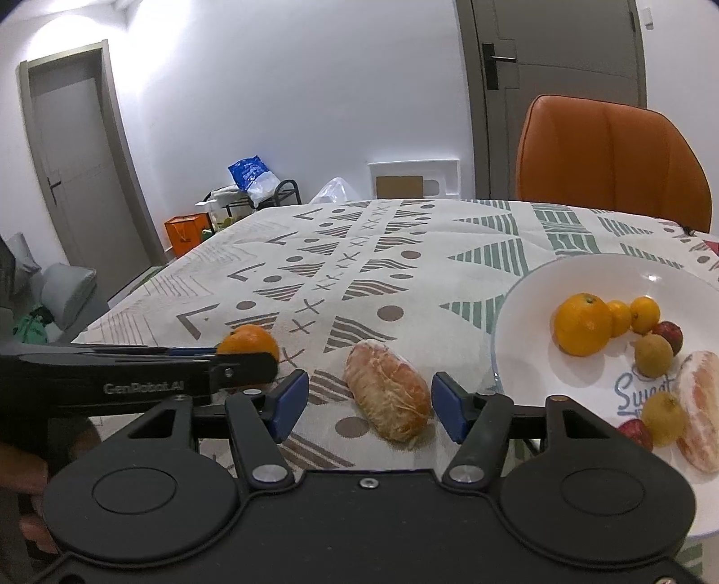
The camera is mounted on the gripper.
Question: Let's figure out how wide the peeled citrus segment is.
Answer: 3.7cm

Question: How much distance lies between the white plate located at (530,287) and the peeled citrus segment located at (388,402), point to point?
Answer: 11.1cm

Question: I'd like the distance from the camera to the peeled citrus segment.
Answer: 16.7cm

Question: Which is the more distant of the white plate and the orange chair?
Answer: the orange chair

